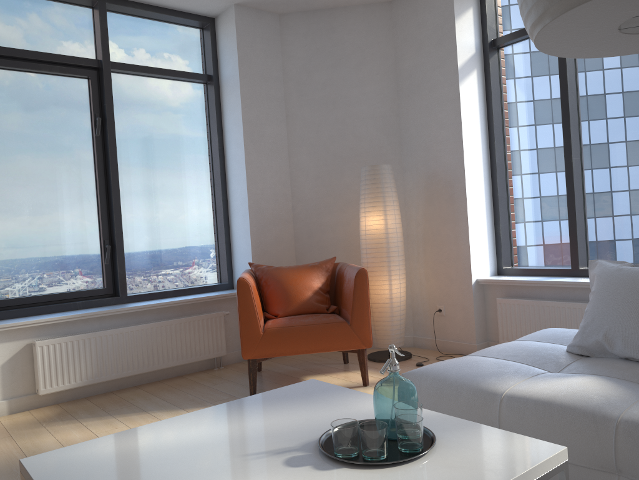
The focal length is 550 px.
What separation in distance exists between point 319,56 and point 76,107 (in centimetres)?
205

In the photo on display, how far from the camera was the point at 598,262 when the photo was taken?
8.67ft

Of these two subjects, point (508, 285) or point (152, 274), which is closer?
point (508, 285)

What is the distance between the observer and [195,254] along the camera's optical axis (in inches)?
190

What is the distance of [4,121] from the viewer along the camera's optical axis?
3.95 m

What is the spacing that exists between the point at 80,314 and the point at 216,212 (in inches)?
60.9

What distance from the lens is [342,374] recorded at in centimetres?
407

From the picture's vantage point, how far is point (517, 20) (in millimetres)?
4379

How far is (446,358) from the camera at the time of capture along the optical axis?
433cm

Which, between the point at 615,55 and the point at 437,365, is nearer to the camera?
the point at 615,55

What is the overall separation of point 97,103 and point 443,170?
278cm

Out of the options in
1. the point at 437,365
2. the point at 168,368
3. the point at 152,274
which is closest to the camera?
the point at 437,365

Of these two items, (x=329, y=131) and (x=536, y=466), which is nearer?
(x=536, y=466)

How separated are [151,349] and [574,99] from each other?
142 inches

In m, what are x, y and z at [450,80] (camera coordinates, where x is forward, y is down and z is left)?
(4.35, -1.25, -1.03)

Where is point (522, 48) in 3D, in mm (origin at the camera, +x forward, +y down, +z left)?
(4357, -1506, -1599)

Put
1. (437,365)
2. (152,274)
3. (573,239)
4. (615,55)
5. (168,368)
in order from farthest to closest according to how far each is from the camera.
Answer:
1. (152,274)
2. (168,368)
3. (573,239)
4. (437,365)
5. (615,55)

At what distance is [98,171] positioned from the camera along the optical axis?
430cm

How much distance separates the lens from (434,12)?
4434 millimetres

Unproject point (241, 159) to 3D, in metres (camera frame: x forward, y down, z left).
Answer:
(4.68, -0.68, 0.66)

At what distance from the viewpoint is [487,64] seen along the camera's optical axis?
4.47 metres

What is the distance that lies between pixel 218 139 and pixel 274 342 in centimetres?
209

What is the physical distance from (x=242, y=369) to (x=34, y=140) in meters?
2.33
